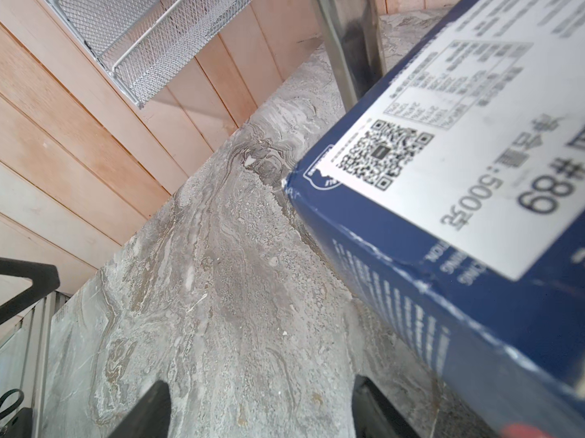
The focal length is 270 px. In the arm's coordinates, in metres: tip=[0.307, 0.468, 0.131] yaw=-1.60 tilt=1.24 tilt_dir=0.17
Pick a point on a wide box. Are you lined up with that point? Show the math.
Wide box: at (477, 197)
Where the gripper would land if lowered vertically: (345, 436)
Gap right in the image ≈ 0.078 m
Gap up in the image ≈ 0.027 m
Image right, in the arm's axes = (cos(yaw), sin(yaw)) = (cos(-1.60), sin(-1.60)) = (-0.029, -1.000)
Image up, in the arm's axes = (-sin(yaw), cos(yaw)) = (1.000, -0.029)
Move = gap right × image right + gap up × image up = 0.078 × (-0.029, -1.000) + 0.027 × (1.000, -0.029) = (0.025, -0.079) m
Goal = tip + move = (0.307, 0.468) + (0.025, -0.079) = (0.332, 0.389) m
Length of the move = √(0.025² + (-0.079)²) = 0.083 m
Lined up (within 0.02 m)? 0.083 ≥ 0.02, so no
